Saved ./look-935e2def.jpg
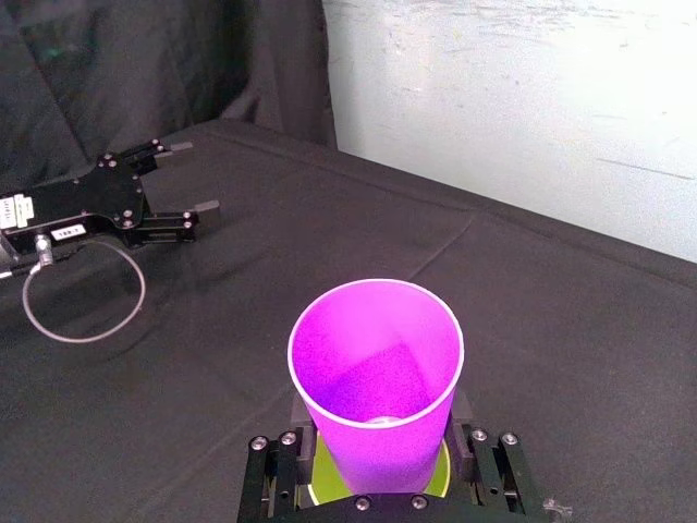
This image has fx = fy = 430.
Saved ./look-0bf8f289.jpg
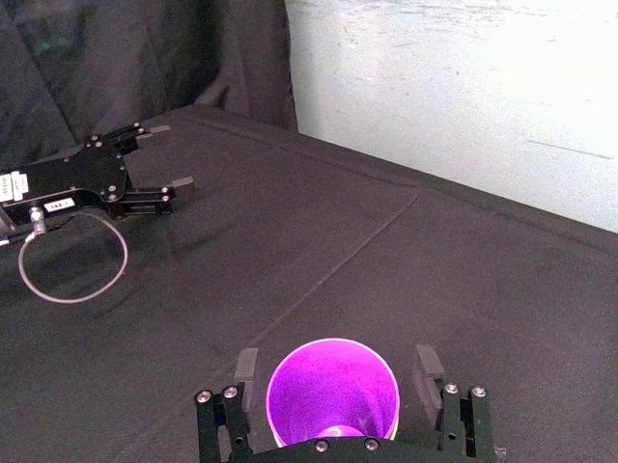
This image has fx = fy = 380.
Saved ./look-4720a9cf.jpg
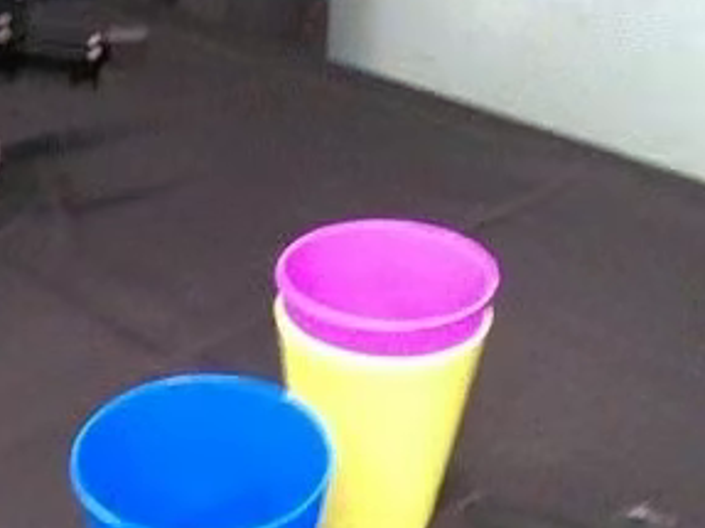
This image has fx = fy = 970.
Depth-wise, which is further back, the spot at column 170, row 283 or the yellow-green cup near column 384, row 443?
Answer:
The spot at column 170, row 283.
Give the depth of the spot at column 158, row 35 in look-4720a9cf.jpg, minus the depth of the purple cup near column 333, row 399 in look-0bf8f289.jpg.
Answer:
0.607 meters.
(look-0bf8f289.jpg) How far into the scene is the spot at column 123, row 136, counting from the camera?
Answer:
Roughly 0.368 meters.
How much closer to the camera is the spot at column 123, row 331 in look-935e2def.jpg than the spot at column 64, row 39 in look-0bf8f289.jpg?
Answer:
0.249 meters.
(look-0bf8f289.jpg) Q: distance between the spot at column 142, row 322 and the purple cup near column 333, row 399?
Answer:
Roughly 0.210 meters.
